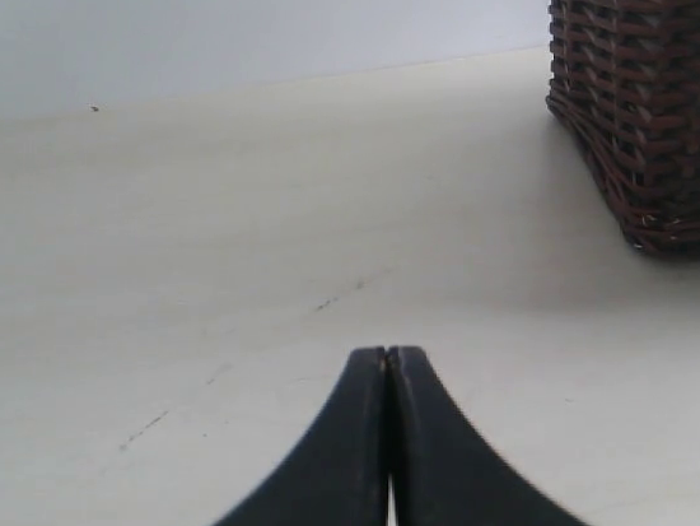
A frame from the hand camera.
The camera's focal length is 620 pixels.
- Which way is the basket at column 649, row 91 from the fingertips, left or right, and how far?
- About 0.147 m to the right.
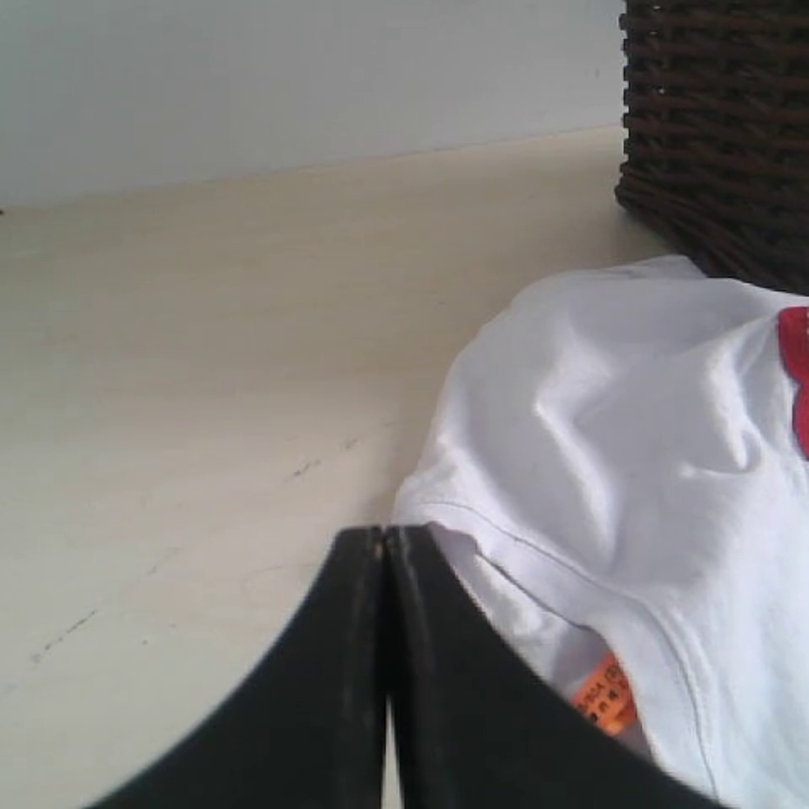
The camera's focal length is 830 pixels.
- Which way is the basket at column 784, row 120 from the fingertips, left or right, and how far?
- About 0.188 m to the right.
